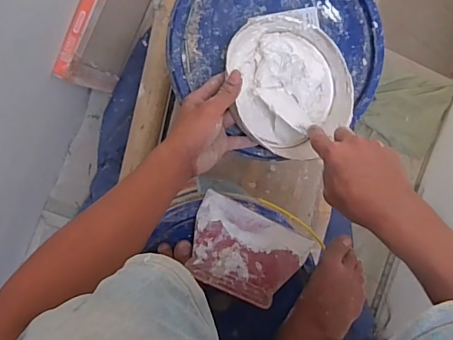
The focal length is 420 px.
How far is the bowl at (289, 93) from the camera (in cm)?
56.9
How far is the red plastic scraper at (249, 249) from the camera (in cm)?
60.8
